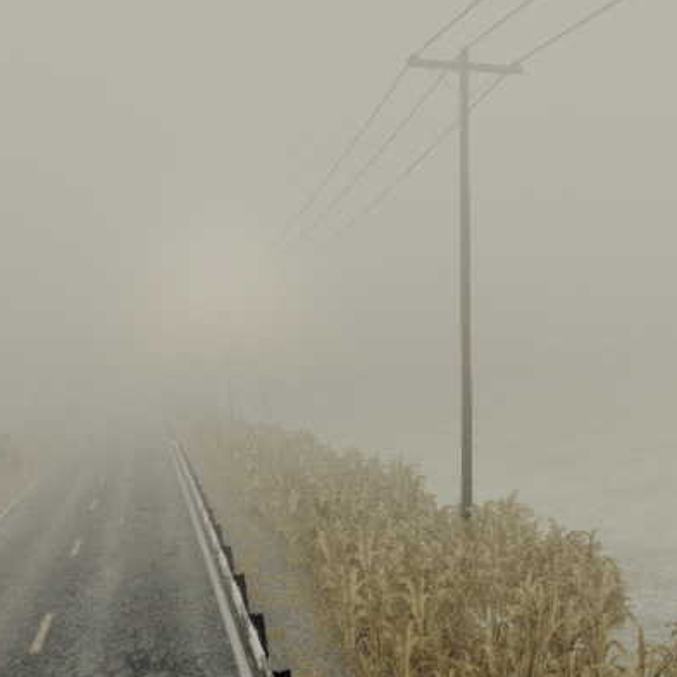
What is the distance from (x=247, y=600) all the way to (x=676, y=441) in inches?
940

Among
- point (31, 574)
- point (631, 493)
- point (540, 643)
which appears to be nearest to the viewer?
point (540, 643)

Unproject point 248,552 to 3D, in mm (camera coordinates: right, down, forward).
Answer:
(-2526, 6100, 14806)

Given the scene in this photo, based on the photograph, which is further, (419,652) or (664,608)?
(664,608)

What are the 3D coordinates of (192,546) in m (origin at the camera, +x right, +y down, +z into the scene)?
(-4.28, 6.17, 15.36)

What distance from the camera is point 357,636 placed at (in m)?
9.29

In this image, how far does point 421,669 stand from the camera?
8.44 m

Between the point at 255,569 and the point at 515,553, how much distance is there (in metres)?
6.56

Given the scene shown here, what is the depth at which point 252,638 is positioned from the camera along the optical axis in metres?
8.19

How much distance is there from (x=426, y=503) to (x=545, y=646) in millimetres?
7497

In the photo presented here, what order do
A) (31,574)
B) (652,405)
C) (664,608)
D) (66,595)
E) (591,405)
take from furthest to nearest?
(591,405), (652,405), (31,574), (66,595), (664,608)

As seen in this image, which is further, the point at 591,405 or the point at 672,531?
the point at 591,405

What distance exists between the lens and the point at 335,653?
9.17 m

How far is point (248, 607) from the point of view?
11368 millimetres

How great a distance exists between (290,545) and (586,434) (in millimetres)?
21921

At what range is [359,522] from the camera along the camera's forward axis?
45.7 ft

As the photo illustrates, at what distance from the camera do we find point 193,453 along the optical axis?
33.8 meters

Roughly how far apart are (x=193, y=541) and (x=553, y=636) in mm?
11219

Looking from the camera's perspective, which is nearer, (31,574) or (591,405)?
(31,574)
